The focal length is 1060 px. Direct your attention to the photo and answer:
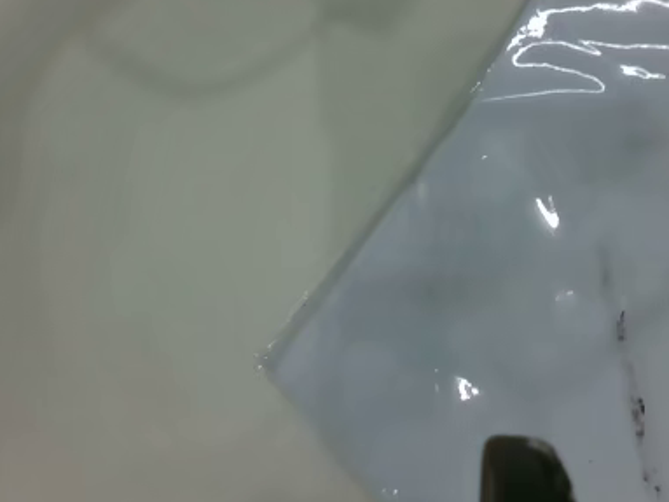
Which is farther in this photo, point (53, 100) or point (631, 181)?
point (53, 100)

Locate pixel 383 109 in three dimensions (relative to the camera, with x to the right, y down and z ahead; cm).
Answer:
(1.7, -5.0, 37.5)

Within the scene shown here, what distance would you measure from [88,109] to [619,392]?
26.1cm

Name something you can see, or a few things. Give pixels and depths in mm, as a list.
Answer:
- bag (659, 264): 310 mm

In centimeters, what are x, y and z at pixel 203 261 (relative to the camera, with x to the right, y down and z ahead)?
(-5.0, 0.4, 40.4)

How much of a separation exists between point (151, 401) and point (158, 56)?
14.4 cm

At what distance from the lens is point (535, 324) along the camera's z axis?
1.070 ft

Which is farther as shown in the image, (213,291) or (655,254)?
(213,291)

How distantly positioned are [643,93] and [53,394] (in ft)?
0.836

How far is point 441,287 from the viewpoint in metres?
0.346

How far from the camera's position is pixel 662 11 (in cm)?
32.8

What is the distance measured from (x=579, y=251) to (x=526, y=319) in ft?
0.085

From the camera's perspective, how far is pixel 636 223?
31.6 centimetres

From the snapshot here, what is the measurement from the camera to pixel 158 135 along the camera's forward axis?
432 mm

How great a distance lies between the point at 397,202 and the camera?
14.30 inches

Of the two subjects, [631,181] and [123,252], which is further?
[123,252]

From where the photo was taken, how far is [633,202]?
31.8 cm

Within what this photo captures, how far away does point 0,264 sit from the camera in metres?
0.464
